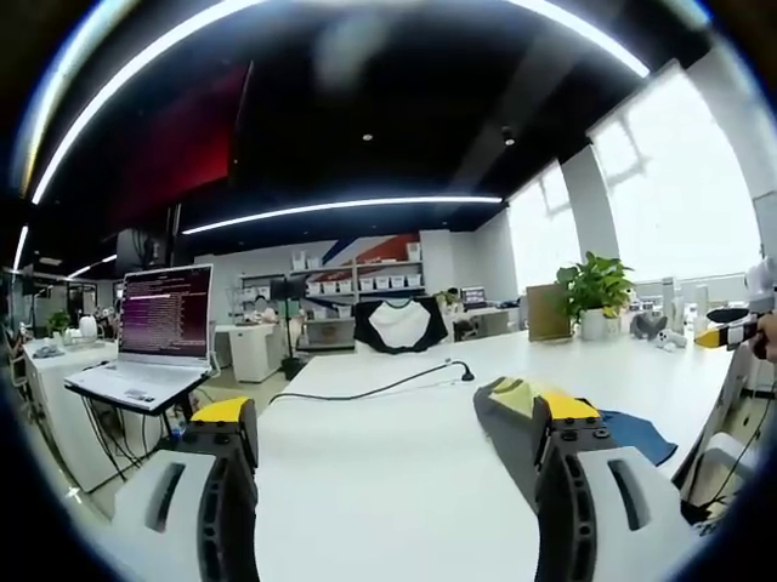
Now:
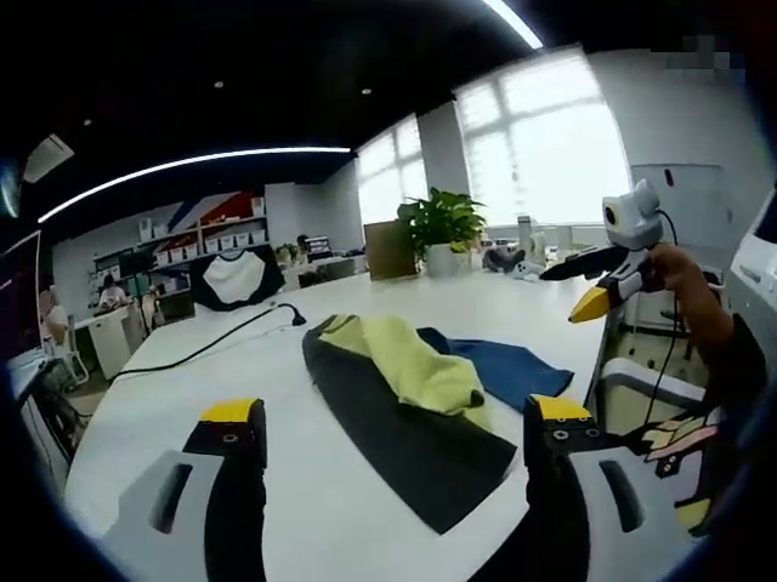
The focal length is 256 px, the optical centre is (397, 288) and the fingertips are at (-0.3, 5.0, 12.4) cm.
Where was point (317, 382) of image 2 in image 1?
[490, 436]
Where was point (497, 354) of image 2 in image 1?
[628, 426]
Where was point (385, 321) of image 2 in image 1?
[549, 389]
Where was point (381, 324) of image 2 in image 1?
[546, 391]
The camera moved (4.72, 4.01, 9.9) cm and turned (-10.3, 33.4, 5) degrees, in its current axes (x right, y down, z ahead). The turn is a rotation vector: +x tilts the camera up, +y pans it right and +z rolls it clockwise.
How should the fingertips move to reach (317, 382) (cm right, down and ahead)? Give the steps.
Match in image 1: (490, 436)
Lens distortion: too large to triangulate
Depth ≈ 30.5 cm
Right of the camera ≈ -10.4 cm
Down from the camera ≈ 12.3 cm
Offset = (right, down, depth) - fingertips = (-10.4, 12.3, 30.5) - (-0.3, 5.0, 12.4) = (-10.1, 7.3, 18.1) cm
Between the fingers? no
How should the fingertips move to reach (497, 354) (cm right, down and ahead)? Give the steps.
Match in image 1: (628, 426)
Lens distortion: too large to triangulate
Depth ≈ 31.9 cm
Right of the camera ≈ 13.5 cm
Down from the camera ≈ 9.0 cm
Offset = (right, down, depth) - fingertips = (13.5, 9.0, 31.9) - (-0.3, 5.0, 12.4) = (13.8, 4.0, 19.5) cm
Between the fingers? no
